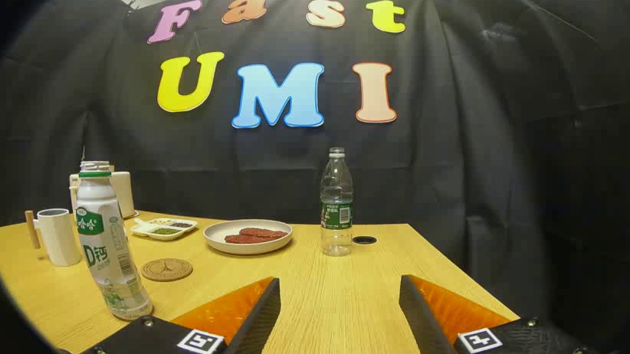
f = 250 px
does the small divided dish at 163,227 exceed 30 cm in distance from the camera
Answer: Yes.
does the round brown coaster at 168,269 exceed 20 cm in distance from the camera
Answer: Yes.
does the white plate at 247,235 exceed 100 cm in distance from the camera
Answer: No.
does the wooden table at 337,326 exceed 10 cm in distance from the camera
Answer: Yes.
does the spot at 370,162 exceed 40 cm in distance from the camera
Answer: Yes.
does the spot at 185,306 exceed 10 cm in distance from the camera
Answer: Yes.
